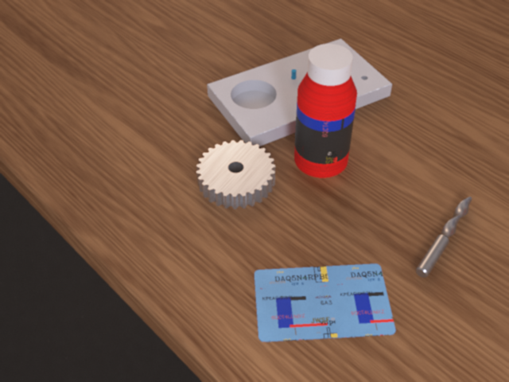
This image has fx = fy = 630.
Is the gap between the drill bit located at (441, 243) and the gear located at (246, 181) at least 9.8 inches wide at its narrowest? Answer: no
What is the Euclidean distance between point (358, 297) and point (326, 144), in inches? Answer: ~4.5 inches
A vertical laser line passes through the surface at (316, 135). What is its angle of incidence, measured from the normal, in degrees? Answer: ~90°
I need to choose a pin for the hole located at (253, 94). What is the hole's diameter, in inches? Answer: ~1.5 inches
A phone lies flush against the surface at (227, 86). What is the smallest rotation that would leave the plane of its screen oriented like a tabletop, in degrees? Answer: ~0°
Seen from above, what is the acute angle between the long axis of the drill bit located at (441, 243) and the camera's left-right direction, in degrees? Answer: ~54°
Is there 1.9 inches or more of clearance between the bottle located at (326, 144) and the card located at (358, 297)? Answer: yes
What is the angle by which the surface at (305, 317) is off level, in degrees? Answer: ~0°
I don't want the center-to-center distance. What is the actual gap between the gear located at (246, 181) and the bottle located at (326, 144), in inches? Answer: ~0.8 inches
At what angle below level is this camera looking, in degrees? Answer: ~47°
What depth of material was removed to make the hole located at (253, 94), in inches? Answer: ~0.5 inches
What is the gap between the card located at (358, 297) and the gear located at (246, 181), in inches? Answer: ~2.2 inches
